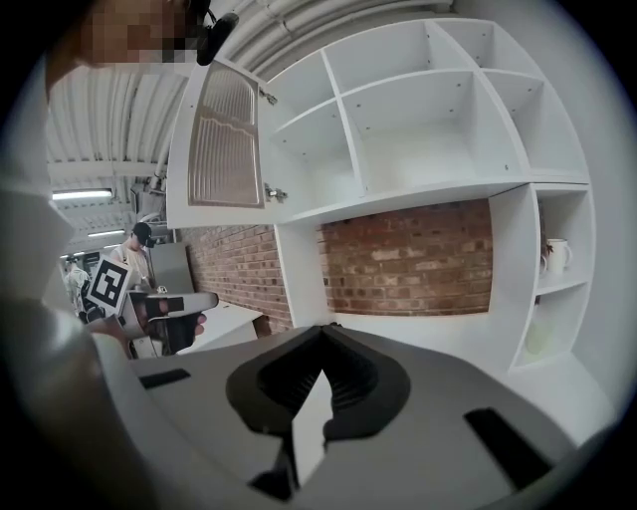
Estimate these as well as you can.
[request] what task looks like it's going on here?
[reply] opening or closing a cabinet door, maybe
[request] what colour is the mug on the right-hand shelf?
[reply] white
[request] Along the camera's viewing axis, how much farther is point (227, 345) than the cabinet door located at (226, 134)?
[reply] ~0.447 m
[request] Need to know the nearer one: point (243, 125) or point (314, 289).
[reply] Point (243, 125)
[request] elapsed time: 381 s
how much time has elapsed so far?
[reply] 381 seconds have elapsed.
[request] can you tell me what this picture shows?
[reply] a fisheye view from a gripper facing a white shelving unit with an open glass-panelled door, a brick-patterned backing, and people and another hand-held device off to the left.
